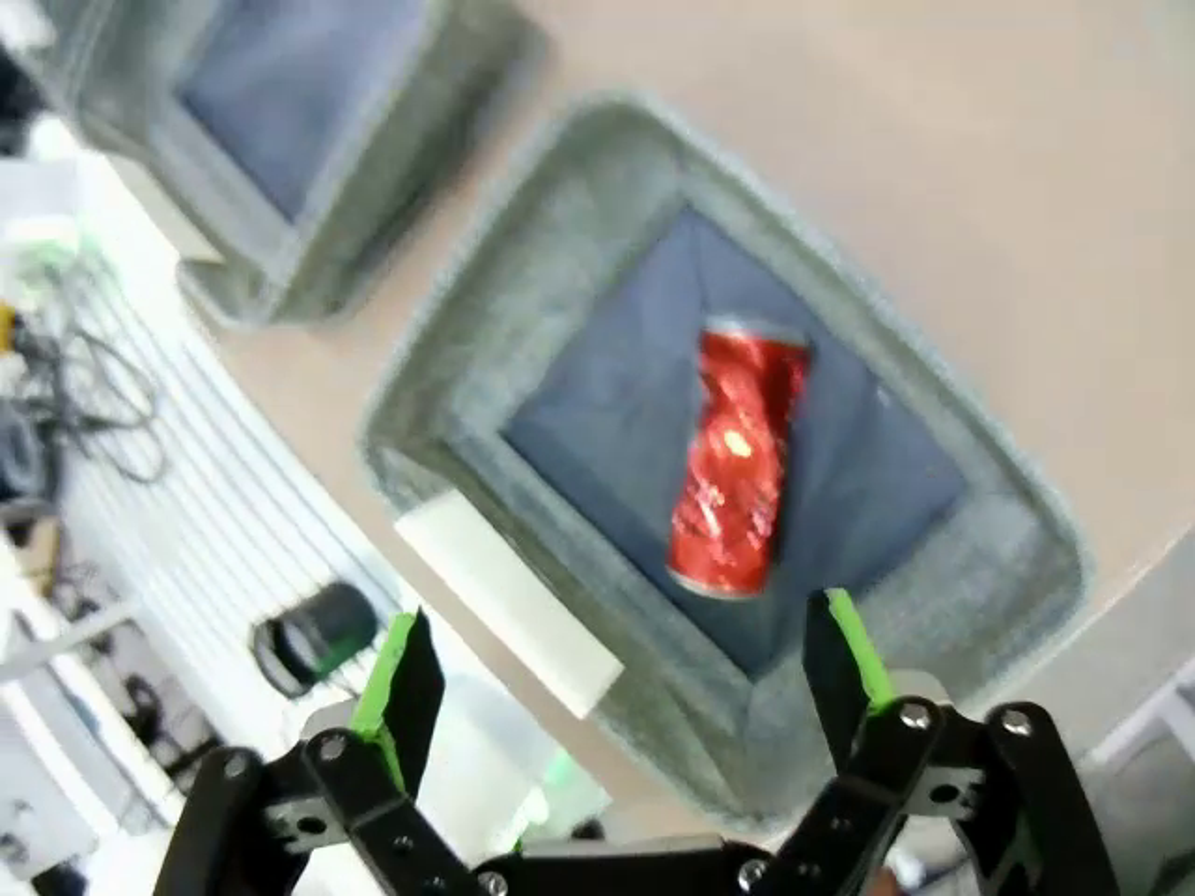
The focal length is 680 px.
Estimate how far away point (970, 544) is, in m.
0.304
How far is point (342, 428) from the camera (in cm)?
42.1
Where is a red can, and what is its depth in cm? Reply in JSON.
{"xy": [740, 463], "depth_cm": 31.2}
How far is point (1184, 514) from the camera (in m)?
0.290
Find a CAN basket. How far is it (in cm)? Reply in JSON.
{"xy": [467, 355], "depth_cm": 35.3}
